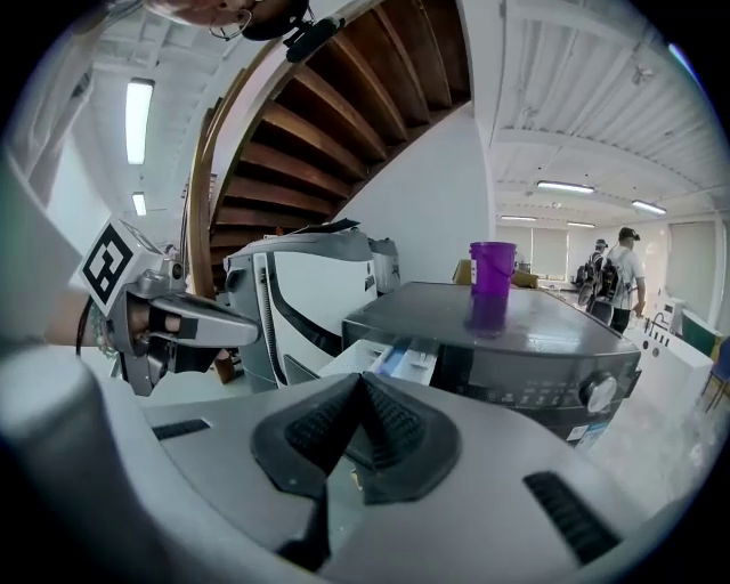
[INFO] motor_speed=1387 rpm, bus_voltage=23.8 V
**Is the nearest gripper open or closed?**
Its fingertips look closed together.

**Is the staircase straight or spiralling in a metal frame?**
Curved.

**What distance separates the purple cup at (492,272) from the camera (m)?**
~0.494m

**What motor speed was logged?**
1387 rpm

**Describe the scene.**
A wide-angle view shows a bright white room with a curved wooden staircase and ceiling lights. A dark appliance with a round knob stands ahead, with a container on top, and a second gripper bearing a black-and-white marker is on the left. Two people wearing backpacks are in the background on the right.

